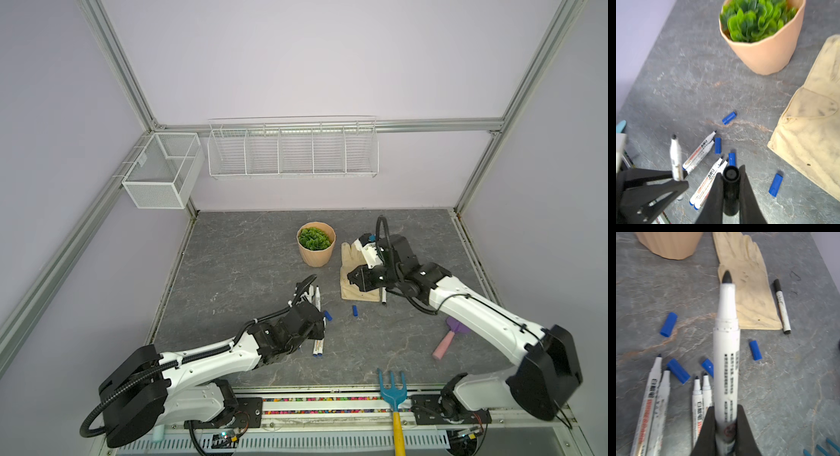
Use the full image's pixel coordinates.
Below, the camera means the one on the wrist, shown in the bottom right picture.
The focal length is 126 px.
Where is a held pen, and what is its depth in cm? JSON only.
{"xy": [726, 352], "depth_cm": 6.1}
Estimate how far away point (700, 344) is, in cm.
20.5
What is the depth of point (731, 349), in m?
0.061
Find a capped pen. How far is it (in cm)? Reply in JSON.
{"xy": [782, 309], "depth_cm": 29.2}
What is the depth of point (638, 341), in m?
0.173
